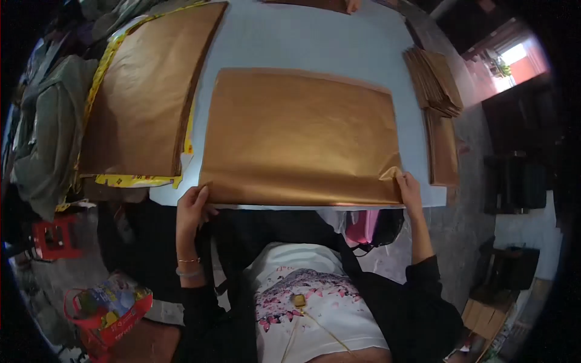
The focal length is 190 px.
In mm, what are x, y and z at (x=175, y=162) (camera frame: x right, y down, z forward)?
(-262, -54, 387)

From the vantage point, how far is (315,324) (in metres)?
0.19

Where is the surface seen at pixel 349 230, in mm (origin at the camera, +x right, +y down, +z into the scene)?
(350, 249, 952)

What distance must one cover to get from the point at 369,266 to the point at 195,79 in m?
1.22

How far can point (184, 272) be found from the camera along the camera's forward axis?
320 millimetres

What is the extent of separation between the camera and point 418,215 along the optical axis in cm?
36.6

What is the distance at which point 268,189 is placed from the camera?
1.290 feet

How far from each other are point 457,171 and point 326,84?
572 mm

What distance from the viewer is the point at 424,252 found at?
0.34 m

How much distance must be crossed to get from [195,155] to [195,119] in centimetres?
9.2

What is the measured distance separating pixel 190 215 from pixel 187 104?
280mm

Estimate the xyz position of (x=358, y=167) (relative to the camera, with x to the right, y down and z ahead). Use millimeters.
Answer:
(181, -42, 430)

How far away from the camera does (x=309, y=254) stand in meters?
0.43

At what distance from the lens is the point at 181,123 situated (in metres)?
0.39

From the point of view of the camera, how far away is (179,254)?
1.049 feet

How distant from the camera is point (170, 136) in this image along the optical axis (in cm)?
38.6

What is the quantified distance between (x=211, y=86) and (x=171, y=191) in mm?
286
